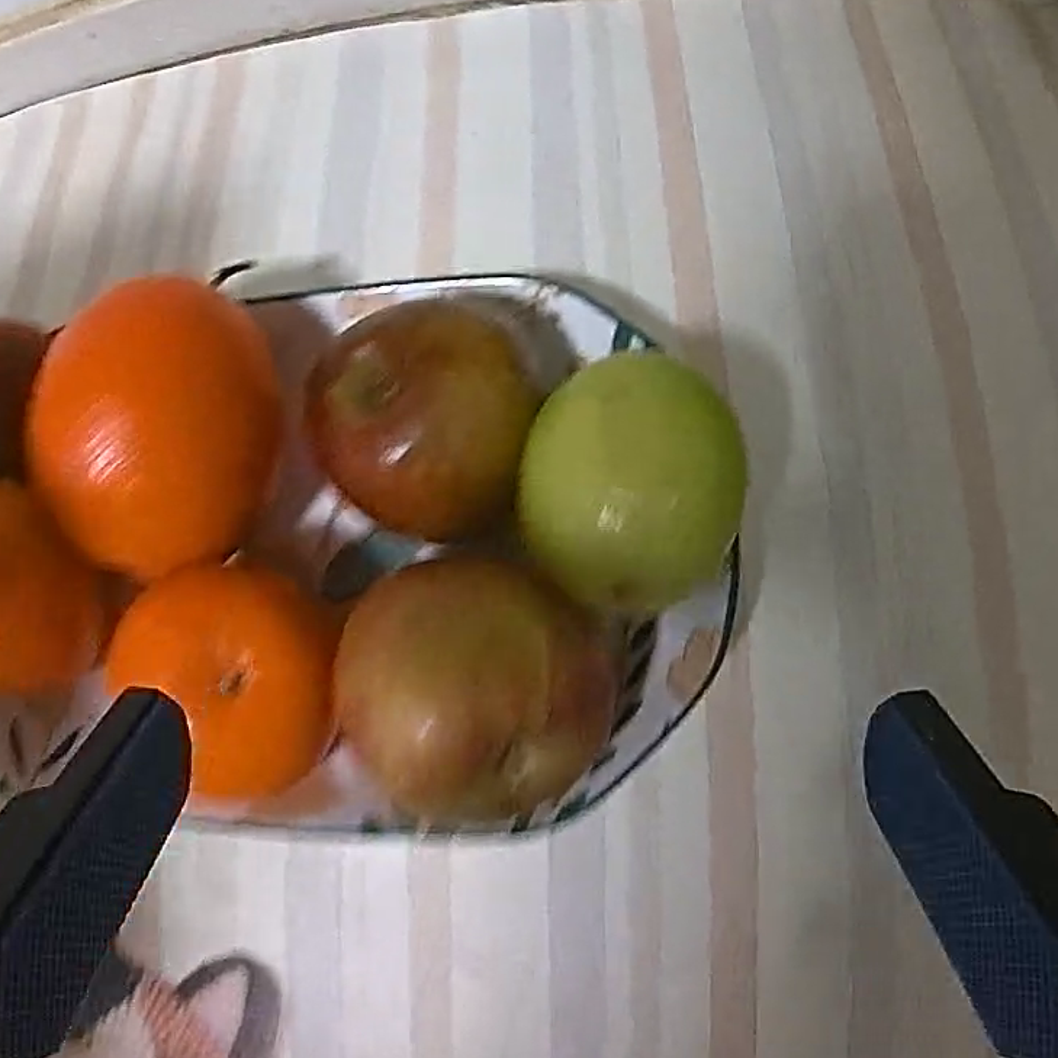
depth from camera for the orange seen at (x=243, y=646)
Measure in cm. 20.8 cm.
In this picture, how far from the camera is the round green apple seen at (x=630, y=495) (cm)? 19.5 cm.
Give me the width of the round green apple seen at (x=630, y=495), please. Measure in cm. 5.1 cm.
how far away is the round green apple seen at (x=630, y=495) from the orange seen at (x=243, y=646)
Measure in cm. 10.0 cm.
